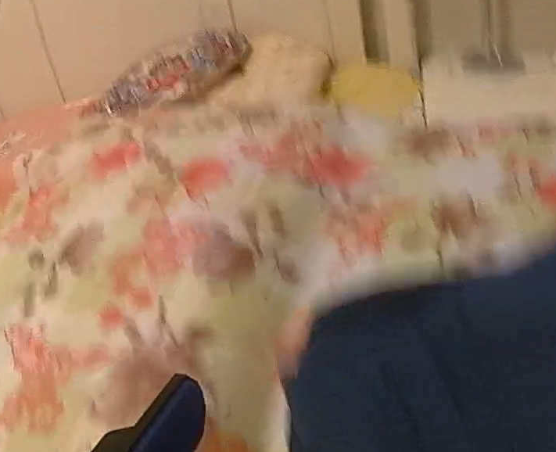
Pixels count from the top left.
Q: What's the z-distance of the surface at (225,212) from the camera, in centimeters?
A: 38.7
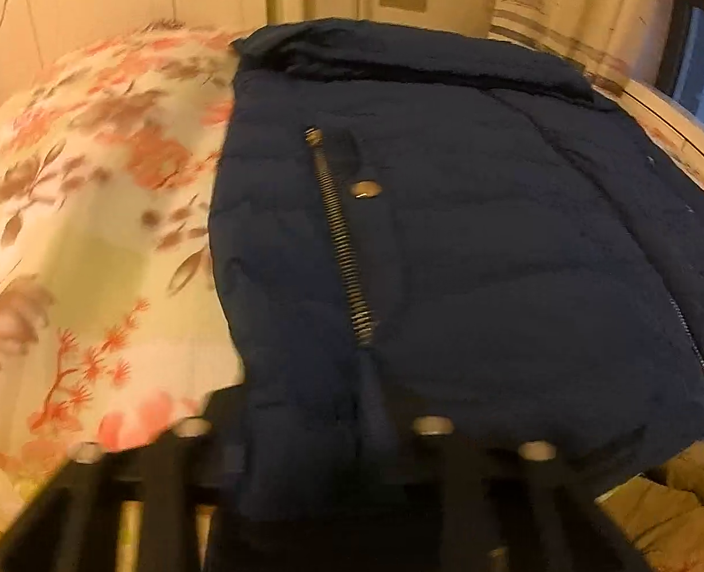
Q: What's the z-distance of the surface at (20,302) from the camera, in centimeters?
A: 10.7
